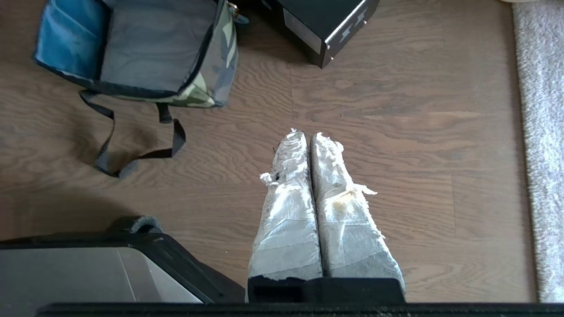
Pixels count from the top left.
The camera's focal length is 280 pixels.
Please tell me whether the spot at pixel x=180, y=94 or the spot at pixel x=140, y=207 is farther from the camera.
the spot at pixel x=140, y=207
Quick one: depth of the spot at pixel x=46, y=260? Roughly is fine. Don't use digits.
three hundred eighty-three millimetres
how far away is the spot at pixel x=160, y=187 from the camera in this shot
Roughly is fine. Don't use digits.
six hundred eleven millimetres
How far into the scene is the spot at pixel x=394, y=34, counting from the camera? Roughly is fine. Don't use digits.
five hundred eighty-three millimetres
The spot at pixel x=235, y=278 — depth? Roughly is fine. Don't use digits.
five hundred ninety-one millimetres
What distance is the spot at pixel x=474, y=130 from the camera at? Roughly is fine. Don't use digits.
five hundred sixty-five millimetres
